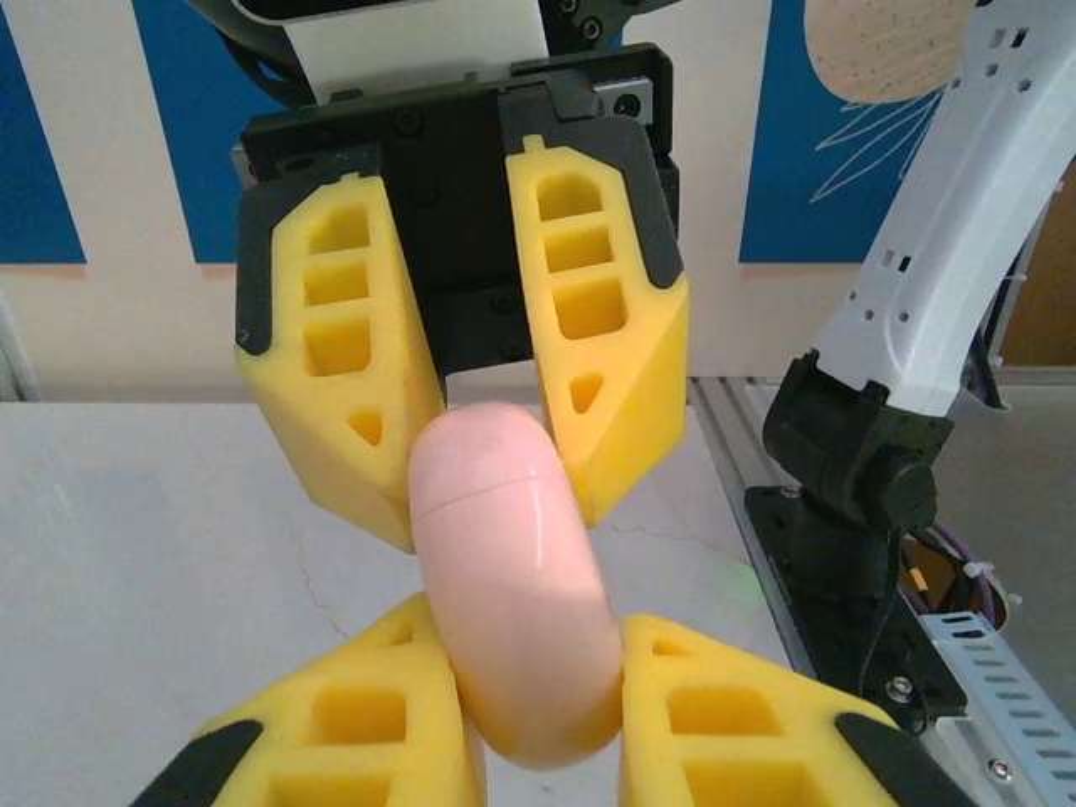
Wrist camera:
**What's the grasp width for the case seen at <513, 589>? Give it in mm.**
19

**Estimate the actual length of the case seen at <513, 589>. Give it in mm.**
42

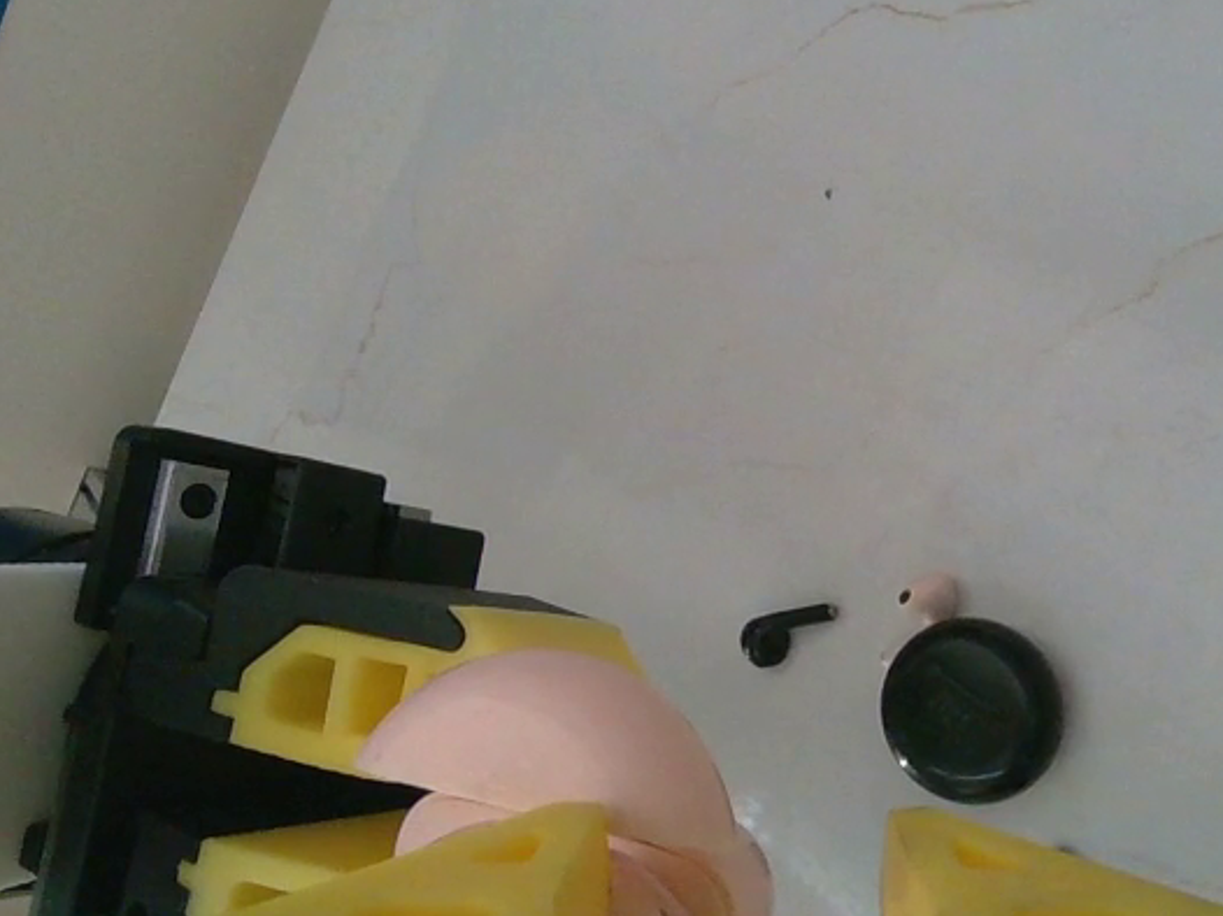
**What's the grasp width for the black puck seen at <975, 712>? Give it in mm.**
48

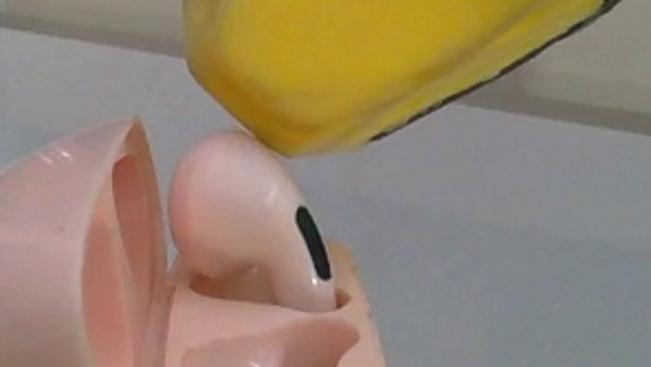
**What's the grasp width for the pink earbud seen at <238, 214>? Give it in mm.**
12

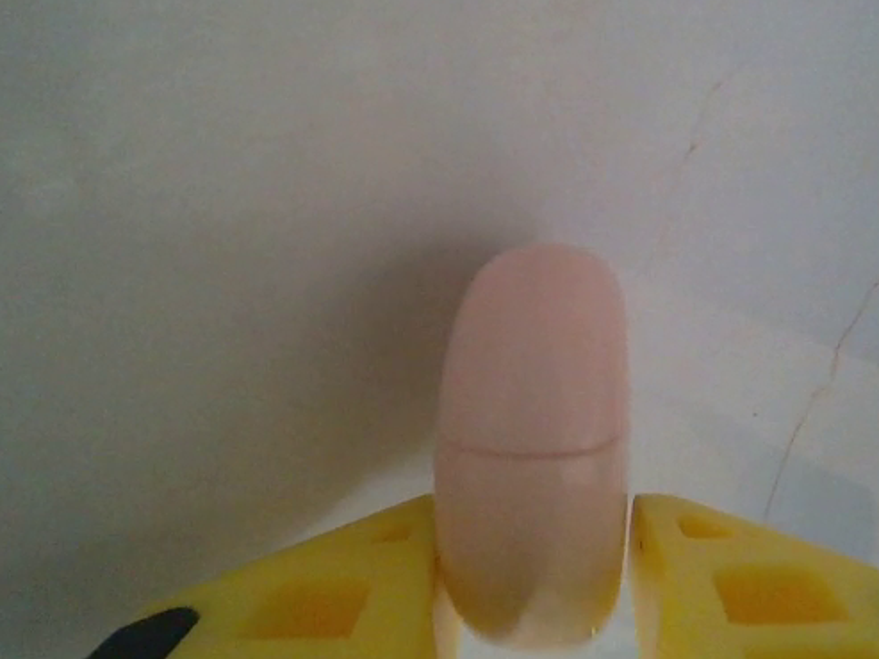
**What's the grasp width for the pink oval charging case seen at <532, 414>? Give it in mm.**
19

